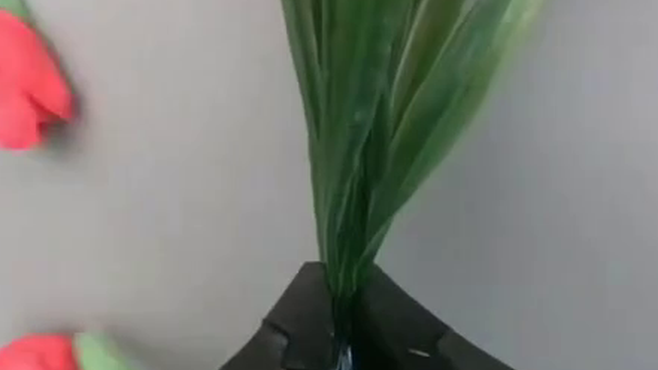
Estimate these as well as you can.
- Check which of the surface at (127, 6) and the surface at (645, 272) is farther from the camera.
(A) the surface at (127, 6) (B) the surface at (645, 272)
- A
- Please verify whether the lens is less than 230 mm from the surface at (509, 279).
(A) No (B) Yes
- B
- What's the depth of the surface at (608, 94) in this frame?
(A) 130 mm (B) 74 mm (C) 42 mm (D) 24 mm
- A
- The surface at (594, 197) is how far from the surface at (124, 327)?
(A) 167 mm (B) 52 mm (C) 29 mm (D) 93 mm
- A
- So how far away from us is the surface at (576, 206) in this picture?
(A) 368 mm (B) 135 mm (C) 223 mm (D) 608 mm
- B
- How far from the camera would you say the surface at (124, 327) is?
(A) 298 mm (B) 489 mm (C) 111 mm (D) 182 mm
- D
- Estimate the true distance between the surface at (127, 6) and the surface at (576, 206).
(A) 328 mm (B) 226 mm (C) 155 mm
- C
